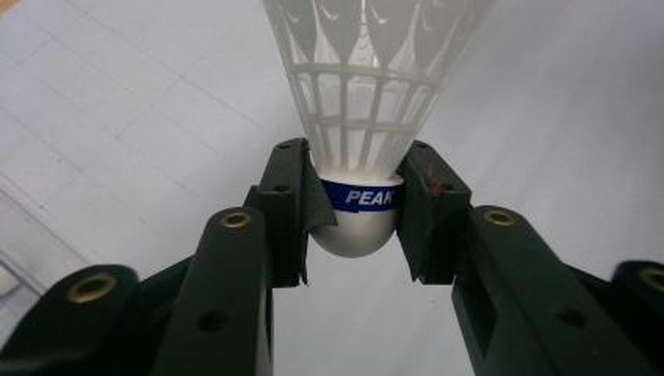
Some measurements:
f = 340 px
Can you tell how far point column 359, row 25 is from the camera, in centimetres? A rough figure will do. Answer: 7 centimetres from the camera.
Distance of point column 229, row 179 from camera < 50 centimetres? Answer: Yes
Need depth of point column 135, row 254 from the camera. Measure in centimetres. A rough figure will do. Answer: About 20 centimetres.
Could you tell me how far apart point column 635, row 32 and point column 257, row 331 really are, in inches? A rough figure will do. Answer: About 14 inches.
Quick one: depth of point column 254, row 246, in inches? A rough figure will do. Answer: Its depth is about 3 inches.
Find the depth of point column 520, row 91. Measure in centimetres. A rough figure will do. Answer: 24 centimetres or so.
